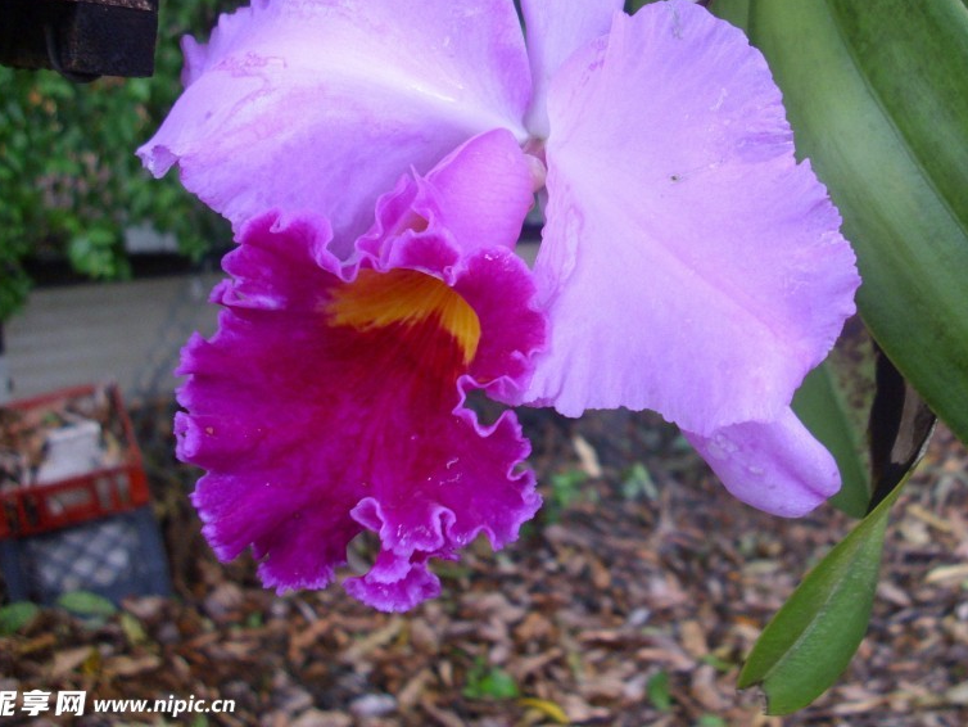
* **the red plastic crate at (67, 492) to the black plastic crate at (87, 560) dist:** 0.15 m.
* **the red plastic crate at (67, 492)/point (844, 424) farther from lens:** The red plastic crate at (67, 492).
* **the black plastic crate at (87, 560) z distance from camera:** 2.73 m.
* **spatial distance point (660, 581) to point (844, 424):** 1.81 m.
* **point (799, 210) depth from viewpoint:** 1.09 m.
